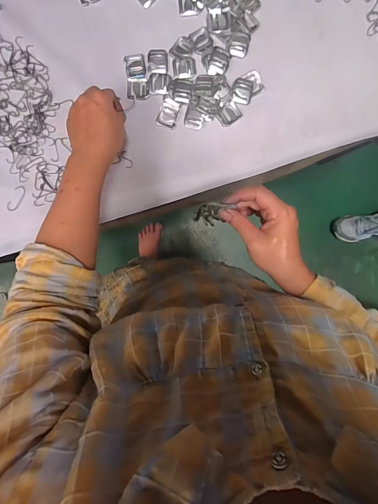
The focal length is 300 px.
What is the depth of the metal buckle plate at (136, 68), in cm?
45.9
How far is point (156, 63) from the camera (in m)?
0.460
